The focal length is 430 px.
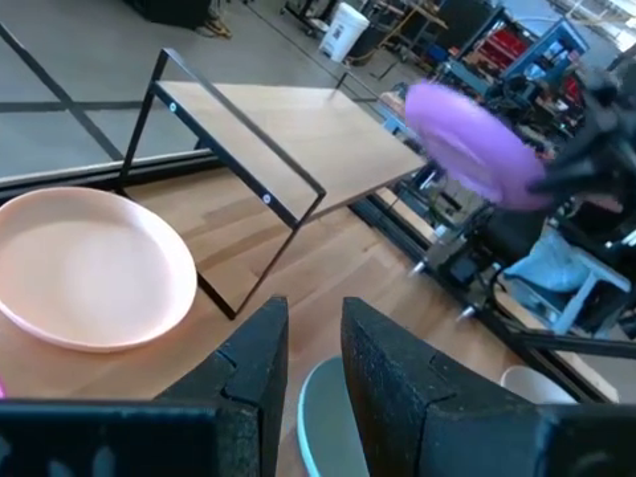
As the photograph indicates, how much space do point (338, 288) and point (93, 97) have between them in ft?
7.22

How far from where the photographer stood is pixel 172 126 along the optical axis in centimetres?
246.0

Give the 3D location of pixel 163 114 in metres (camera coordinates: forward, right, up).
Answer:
(2.502, -0.928, 0.743)

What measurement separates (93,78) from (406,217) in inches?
88.91

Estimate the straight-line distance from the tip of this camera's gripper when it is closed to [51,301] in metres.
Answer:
0.32

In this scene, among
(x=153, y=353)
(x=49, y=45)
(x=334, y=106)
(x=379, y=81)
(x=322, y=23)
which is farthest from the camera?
(x=322, y=23)

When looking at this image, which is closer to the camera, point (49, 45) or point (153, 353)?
point (153, 353)

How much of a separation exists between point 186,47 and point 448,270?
3.36 metres

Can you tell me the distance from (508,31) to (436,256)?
150.30 inches

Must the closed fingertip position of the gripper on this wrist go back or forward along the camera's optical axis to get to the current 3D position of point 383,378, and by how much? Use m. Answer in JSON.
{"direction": "back", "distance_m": 0.035}

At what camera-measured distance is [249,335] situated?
0.262ft

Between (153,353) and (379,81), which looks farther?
(379,81)

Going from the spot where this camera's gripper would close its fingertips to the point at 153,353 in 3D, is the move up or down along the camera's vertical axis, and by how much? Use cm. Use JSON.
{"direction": "down", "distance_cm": 7.9}

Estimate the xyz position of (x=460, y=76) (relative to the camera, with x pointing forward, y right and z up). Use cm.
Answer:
(310.3, 99.1, 113.9)

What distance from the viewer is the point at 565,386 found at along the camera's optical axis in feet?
2.37

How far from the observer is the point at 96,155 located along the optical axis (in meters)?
1.88

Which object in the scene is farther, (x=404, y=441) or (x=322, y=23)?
(x=322, y=23)

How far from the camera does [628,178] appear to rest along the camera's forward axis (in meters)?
0.39

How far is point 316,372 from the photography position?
427 mm

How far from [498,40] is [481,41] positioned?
150mm

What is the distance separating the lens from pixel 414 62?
466.5 centimetres

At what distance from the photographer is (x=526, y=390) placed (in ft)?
2.14

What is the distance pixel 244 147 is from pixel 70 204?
18.5 cm

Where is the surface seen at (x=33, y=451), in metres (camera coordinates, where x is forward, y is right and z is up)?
(0.033, -0.024, -0.018)

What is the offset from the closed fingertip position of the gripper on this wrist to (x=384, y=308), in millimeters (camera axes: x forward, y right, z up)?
(504, 92, -78)

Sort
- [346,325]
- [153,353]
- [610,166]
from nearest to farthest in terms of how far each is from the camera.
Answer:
[346,325], [153,353], [610,166]

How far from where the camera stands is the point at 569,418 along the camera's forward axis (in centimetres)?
3.7
